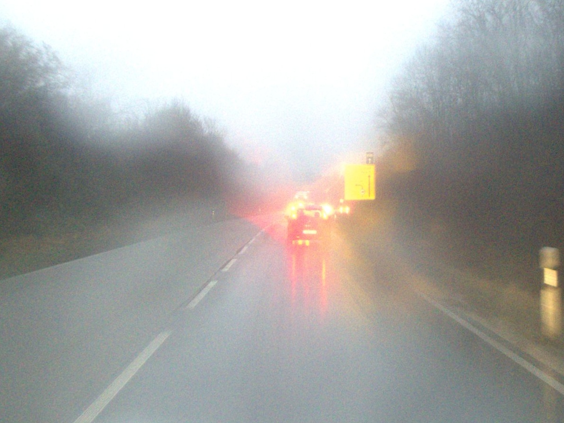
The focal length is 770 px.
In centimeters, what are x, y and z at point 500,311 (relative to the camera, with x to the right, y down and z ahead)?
(332, 145, 1157)

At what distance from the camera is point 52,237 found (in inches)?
1049

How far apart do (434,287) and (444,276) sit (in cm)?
216

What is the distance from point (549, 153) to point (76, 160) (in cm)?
2251

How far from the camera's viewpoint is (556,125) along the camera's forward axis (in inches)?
849

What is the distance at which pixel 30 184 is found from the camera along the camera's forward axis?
1214 inches

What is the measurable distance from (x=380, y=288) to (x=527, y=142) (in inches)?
1401

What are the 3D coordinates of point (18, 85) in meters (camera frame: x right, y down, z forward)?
(-10.46, -4.77, 30.78)

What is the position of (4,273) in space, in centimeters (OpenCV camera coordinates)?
(-552, 118, 1549)

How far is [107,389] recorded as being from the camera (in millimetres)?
6521

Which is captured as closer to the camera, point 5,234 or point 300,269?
point 5,234

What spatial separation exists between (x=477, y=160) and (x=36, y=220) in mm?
20001

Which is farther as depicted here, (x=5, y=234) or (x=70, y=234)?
(x=70, y=234)

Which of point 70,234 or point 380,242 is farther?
point 380,242

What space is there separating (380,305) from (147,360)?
5066 centimetres

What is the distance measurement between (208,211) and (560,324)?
49879 mm

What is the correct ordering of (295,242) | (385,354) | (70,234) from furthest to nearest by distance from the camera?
(385,354), (70,234), (295,242)

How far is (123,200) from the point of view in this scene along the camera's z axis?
46.2 m

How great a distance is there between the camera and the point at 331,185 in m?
57.7

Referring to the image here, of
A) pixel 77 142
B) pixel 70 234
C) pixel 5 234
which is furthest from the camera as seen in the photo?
pixel 77 142

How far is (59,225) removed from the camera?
30955 millimetres

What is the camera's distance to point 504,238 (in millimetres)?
28117

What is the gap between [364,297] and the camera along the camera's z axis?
5737 centimetres
